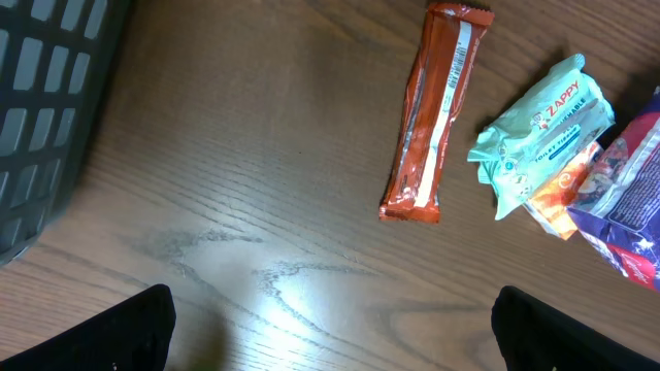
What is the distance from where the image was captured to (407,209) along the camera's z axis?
10.90 inches

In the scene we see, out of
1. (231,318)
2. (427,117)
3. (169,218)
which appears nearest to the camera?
(427,117)

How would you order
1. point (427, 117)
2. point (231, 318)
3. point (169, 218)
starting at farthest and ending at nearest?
point (231, 318), point (169, 218), point (427, 117)

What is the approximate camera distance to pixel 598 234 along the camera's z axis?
26.2cm

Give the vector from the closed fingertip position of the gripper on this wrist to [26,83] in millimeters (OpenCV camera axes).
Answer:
(-153, -85, 72)

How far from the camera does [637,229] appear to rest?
0.237 meters

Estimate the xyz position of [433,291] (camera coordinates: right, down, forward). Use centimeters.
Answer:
(9.5, 9.8, 31.3)

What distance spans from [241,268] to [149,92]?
16.3 cm

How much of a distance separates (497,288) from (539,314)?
27.6 centimetres

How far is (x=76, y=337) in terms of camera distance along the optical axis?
0.065m

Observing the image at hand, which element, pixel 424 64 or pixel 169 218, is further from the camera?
pixel 169 218

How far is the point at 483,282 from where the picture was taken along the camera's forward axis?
316mm

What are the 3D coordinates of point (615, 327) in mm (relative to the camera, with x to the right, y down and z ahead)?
(287, 144, 337)

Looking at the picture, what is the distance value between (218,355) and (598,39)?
1.431 ft

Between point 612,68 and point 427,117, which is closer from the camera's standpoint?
point 427,117

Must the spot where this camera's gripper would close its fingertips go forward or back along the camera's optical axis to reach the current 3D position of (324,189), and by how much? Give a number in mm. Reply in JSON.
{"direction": "forward", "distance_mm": 192}

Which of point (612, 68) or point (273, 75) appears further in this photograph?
point (612, 68)

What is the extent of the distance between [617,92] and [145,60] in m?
0.397

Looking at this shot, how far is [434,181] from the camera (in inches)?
10.59

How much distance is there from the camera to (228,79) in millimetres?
265

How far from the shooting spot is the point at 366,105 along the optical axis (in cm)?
27.7

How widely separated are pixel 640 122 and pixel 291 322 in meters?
0.338

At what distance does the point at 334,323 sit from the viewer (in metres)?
0.311

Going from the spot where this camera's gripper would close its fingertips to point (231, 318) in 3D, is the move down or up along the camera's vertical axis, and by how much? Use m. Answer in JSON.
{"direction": "down", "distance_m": 0.087}

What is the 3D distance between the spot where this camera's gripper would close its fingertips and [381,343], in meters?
0.257

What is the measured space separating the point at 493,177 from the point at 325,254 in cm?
15.4

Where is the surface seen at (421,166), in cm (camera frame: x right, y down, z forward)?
(7.0, -1.6, 26.5)
